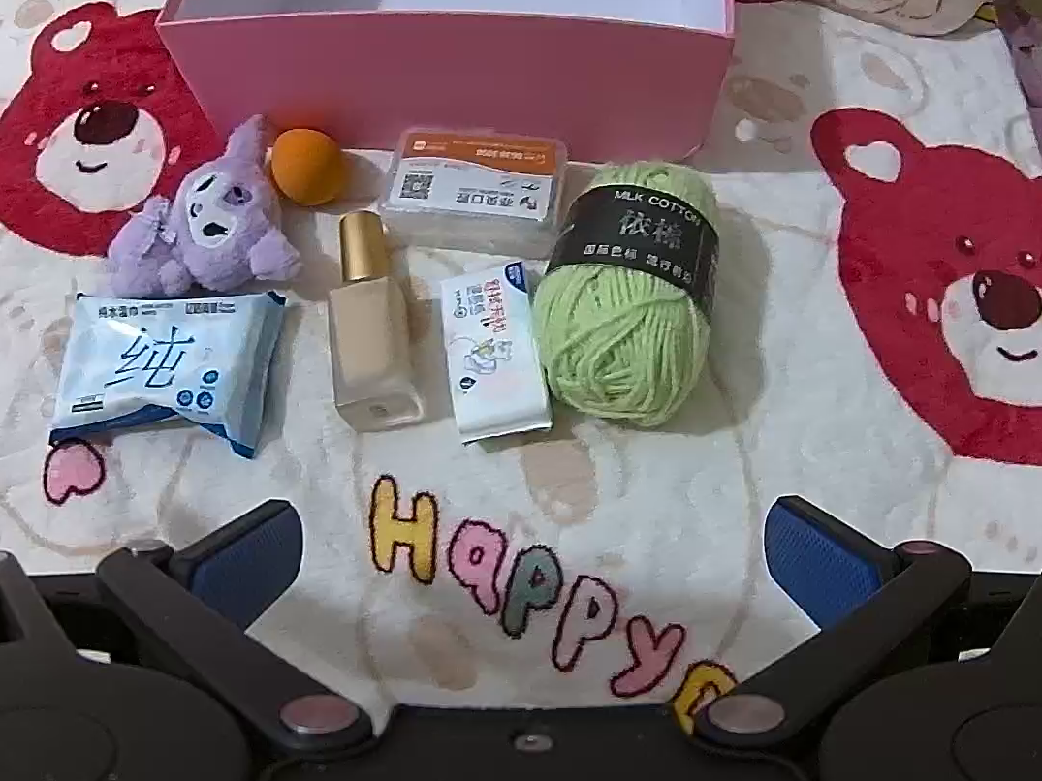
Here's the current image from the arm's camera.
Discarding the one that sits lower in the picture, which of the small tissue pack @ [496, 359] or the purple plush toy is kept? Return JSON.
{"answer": "the purple plush toy"}

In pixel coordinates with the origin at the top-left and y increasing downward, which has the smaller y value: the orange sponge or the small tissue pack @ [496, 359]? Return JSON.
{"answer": "the orange sponge"}

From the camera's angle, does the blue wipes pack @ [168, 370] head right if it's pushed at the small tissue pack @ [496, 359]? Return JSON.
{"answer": "yes"}

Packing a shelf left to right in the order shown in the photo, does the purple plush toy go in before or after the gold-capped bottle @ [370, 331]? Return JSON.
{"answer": "before"}

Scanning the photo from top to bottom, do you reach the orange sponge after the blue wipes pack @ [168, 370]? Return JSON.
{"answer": "no"}

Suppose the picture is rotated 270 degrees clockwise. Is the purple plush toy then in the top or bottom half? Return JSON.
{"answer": "bottom"}

